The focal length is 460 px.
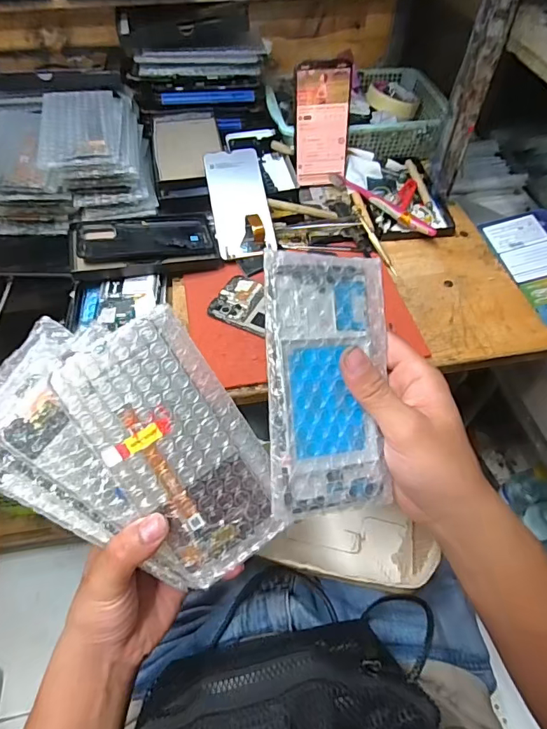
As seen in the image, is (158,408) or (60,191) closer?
(158,408)

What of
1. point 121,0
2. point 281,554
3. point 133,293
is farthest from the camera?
point 121,0

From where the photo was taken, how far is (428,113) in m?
0.73

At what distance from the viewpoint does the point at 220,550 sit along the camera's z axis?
0.30m

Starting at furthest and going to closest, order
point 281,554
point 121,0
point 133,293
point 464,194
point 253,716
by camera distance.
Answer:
point 464,194
point 121,0
point 133,293
point 281,554
point 253,716

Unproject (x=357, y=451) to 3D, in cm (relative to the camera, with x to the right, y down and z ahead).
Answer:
(5.6, 5.8, 30.4)

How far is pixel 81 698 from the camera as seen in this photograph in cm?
30.2

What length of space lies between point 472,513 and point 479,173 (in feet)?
2.35

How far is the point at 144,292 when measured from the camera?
1.755 feet

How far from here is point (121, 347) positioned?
286 millimetres

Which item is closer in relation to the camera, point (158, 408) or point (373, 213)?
point (158, 408)

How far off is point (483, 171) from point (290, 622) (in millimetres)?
779

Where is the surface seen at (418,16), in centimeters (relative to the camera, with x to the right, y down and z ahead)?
(26.8, -64.1, 84.8)

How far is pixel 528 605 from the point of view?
307 mm

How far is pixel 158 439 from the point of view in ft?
0.96

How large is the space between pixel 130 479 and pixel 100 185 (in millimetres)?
412

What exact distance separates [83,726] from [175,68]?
72.7 centimetres

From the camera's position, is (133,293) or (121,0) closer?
(133,293)

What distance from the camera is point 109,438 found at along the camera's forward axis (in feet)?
0.94

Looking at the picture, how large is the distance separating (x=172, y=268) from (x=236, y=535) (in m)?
0.36

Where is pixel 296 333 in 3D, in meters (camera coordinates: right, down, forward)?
(0.014, -0.020, 0.294)

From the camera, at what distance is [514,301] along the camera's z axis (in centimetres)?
54.8

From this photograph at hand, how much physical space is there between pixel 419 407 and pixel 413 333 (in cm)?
23.9
